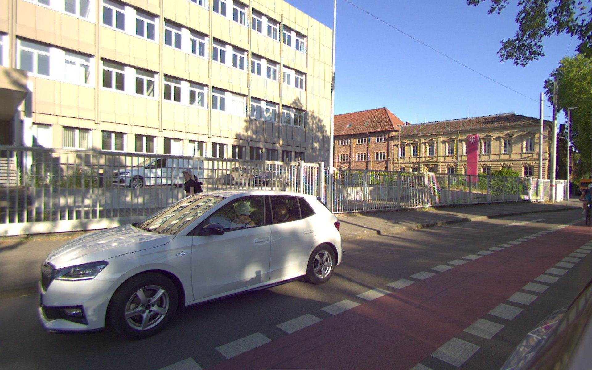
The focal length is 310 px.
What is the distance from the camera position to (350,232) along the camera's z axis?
9023 millimetres

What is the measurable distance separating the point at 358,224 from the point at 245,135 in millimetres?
24032

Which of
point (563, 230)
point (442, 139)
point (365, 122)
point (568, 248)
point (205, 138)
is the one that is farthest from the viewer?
point (365, 122)

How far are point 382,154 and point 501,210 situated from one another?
47.1 meters

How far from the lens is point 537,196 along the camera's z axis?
25.4 meters

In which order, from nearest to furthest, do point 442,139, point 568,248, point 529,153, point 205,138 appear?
1. point 568,248
2. point 205,138
3. point 529,153
4. point 442,139

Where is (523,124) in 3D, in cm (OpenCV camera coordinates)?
(3500, -825, 4632)

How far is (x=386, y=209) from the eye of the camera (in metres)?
14.3

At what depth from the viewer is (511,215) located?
1546 cm

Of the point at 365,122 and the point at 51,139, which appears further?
the point at 365,122

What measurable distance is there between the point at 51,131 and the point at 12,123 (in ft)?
6.64

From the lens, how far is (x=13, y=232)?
263 inches

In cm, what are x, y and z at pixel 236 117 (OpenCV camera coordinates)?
(-578, -642, 3184)

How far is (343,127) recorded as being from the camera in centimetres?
7072

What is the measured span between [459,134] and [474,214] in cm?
4435

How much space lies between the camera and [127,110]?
963 inches

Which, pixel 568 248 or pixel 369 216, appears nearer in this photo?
pixel 568 248

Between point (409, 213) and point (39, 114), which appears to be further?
point (39, 114)

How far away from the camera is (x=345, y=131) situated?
68.8 metres

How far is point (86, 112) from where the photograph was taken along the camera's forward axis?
22326 mm

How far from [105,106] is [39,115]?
4.09 m

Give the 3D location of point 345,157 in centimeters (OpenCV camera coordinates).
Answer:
(1239, -541, 7152)

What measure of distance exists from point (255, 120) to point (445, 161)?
1479 inches
